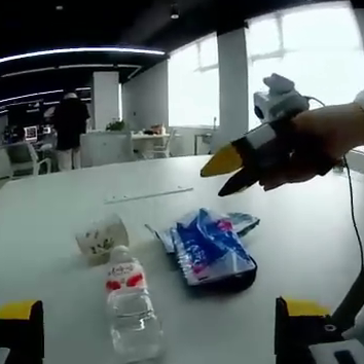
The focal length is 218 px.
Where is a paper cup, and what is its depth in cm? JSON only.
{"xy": [98, 240], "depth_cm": 34.9}
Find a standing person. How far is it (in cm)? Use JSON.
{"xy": [68, 131], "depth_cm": 250.9}
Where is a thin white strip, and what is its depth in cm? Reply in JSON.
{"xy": [150, 195], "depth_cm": 67.6}
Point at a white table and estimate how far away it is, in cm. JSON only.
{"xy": [29, 229], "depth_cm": 46.8}
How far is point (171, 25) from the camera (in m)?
2.866
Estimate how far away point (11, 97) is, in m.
4.350
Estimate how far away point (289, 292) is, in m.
0.264
